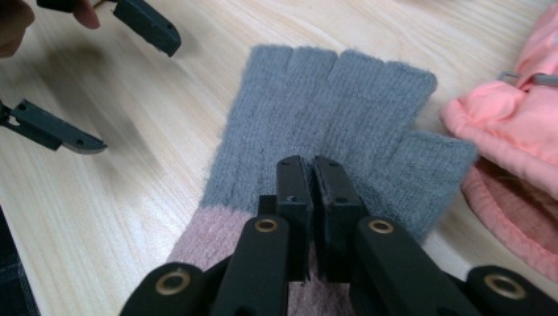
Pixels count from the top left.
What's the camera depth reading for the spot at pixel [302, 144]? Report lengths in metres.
0.14 m.

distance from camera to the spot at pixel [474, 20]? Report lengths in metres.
0.17 m.

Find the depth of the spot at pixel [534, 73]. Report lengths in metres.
0.11 m.

